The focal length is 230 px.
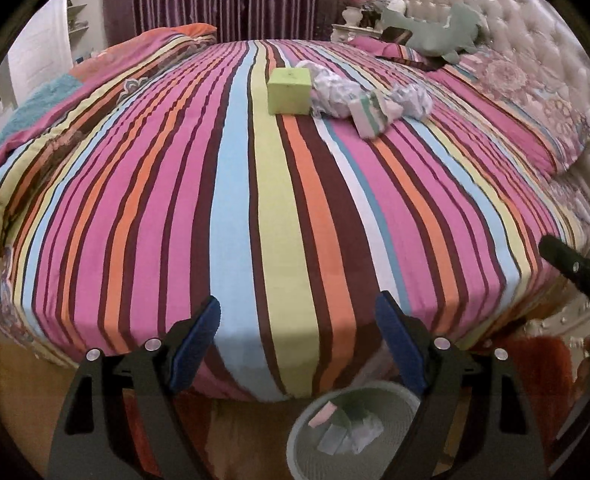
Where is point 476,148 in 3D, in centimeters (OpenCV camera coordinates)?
(32.0, -16.1, 28.9)

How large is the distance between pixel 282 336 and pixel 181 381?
81 millimetres

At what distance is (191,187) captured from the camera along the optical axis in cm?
19.0

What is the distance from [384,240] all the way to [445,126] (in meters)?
0.328

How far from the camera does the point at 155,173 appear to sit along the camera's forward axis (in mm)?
203

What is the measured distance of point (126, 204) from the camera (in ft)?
0.589

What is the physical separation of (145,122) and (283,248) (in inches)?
12.72

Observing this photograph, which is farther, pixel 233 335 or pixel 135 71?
pixel 135 71

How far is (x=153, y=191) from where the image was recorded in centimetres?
18.8

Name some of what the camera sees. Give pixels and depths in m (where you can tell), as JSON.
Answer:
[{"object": "flattened green-and-white packet", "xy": [370, 113], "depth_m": 0.231}, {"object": "folded blanket", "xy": [109, 66]}, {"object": "bed", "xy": [184, 206], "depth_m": 0.178}, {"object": "grey waste bin", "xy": [297, 436], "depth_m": 0.264}, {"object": "green plush toy", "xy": [432, 32]}, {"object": "lime-green box", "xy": [289, 91], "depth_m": 0.250}]

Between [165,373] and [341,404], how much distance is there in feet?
1.731

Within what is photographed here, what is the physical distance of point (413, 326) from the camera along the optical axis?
0.263 ft

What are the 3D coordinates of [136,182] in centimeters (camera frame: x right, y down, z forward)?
(-16.7, -6.0, 19.7)

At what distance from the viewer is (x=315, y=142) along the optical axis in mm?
236

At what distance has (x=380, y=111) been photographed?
0.807ft

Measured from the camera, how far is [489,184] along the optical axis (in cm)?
22.8

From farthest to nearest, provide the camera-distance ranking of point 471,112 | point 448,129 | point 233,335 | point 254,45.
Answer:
point 254,45 → point 471,112 → point 448,129 → point 233,335

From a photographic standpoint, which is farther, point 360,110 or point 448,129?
point 448,129
